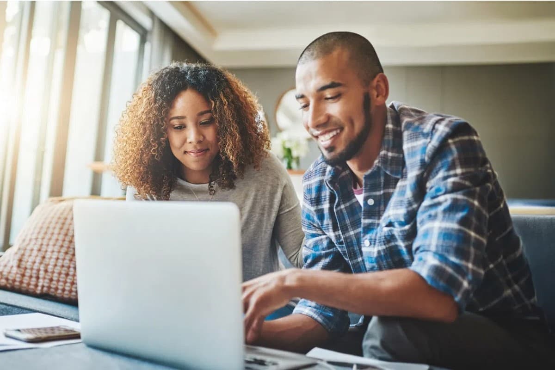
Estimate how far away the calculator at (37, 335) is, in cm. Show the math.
Endpoints: (6, 337), (79, 331)
Actual size ≈ 13.6 cm
Apparent size = √((79 - 6)² + (337 - 331)²) = 73 px
Focal length ≈ 480 px
Distance = focal length · actual size / apparent size = 480 · 13.6 / 73 = 89.4 cm
